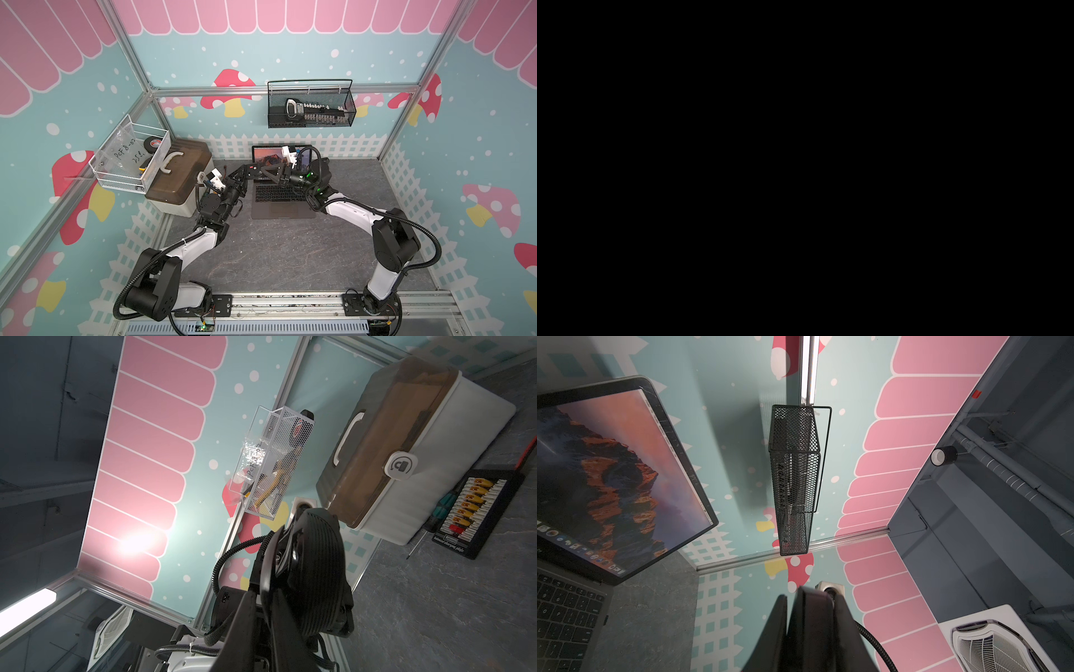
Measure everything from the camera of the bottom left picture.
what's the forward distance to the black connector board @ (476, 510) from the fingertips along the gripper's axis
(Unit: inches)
8.6 inches
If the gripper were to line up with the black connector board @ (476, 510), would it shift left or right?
right
